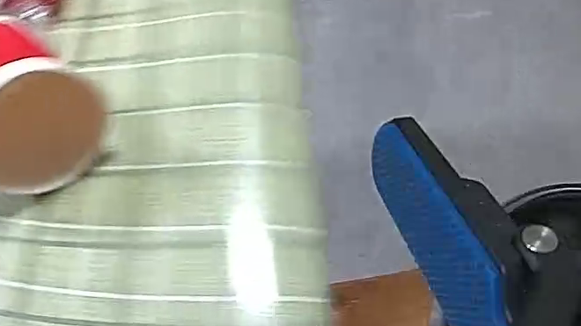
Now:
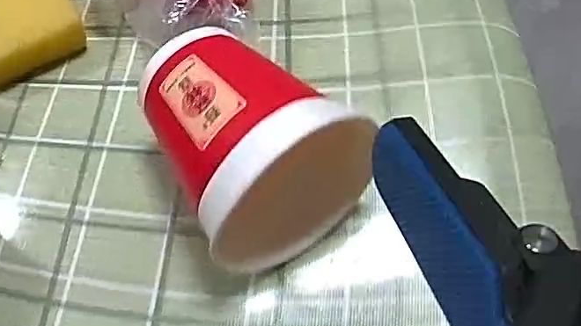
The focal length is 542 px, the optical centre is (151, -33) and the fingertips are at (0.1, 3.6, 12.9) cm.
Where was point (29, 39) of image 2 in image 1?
out of view
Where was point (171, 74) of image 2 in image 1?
out of view
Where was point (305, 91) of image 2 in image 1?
[36, 54]
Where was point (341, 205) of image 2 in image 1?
[85, 149]
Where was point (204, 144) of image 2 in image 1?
out of view
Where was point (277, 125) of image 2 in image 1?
out of view
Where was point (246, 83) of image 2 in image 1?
[0, 50]
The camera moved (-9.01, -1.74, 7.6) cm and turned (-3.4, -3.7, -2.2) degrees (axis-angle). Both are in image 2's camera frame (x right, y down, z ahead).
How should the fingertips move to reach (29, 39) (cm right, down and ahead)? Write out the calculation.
Same point in image 1: out of view, so can't triangulate
Depth ≈ 28.1 cm
Right of the camera ≈ -6.5 cm
Down from the camera ≈ 3.8 cm
Offset = (right, down, depth) - fingertips = (-6.5, 3.8, 28.1) - (0.1, 3.6, 12.9) = (-6.6, 0.2, 15.2) cm
Would closing now pinch that exact spot? no
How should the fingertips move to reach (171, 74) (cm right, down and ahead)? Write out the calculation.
Same point in image 1: out of view, so can't triangulate
Depth ≈ 20.4 cm
Right of the camera = (x - centre x) * depth / focal length = (171 - 151) * 20.4 / 542 = 0.8 cm
Down from the camera = (y - centre y) * depth / focal length = (74 - (-33)) * 20.4 / 542 = 4.0 cm
Offset = (right, down, depth) - fingertips = (0.8, 4.0, 20.4) - (0.1, 3.6, 12.9) = (0.7, 0.4, 7.5) cm
Would closing now pinch that exact spot? no
